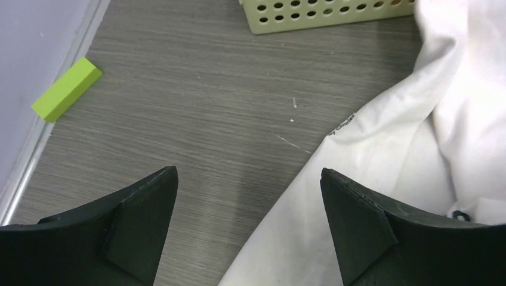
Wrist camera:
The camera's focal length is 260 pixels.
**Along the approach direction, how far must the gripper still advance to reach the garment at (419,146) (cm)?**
4.9

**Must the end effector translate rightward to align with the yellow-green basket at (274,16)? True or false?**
True.

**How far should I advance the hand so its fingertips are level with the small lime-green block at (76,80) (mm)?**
139

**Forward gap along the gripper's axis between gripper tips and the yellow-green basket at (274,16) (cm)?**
16.0

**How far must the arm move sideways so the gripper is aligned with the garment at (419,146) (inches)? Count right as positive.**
5.4

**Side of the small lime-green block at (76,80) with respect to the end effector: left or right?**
left

